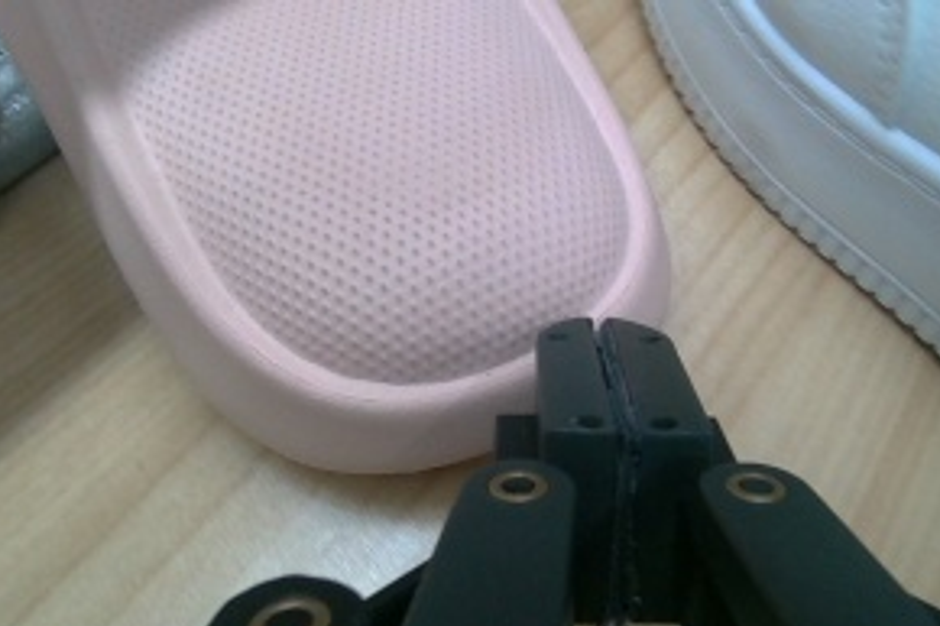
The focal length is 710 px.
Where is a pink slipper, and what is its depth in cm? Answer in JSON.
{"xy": [380, 209], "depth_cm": 10.6}
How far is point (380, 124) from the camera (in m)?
0.111
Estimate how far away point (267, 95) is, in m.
0.110
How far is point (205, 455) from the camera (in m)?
0.120
